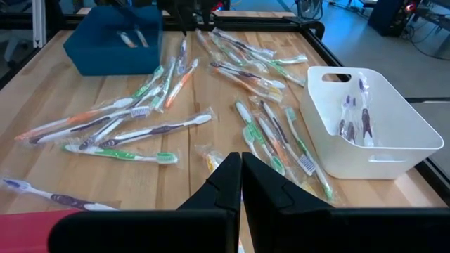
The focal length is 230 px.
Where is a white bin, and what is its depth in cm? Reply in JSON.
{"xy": [410, 140], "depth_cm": 32.5}
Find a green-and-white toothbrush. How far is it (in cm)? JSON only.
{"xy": [164, 158], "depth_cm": 33.7}
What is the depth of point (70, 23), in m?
0.655
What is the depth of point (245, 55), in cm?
58.0
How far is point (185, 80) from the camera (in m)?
0.490
